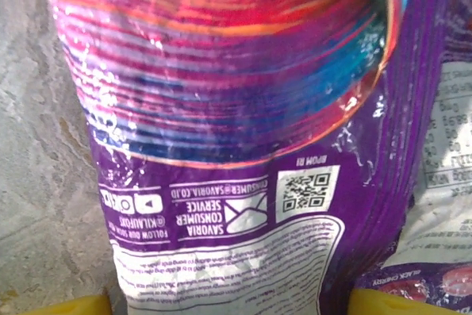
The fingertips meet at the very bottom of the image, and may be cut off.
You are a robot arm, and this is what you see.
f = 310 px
Input: How should I move — left/right, up/down — so the gripper aims at the purple snack packet at (239, 261)? Answer in a sentence.
Output: Correction is 0.3 centimetres right and 3.0 centimetres up.
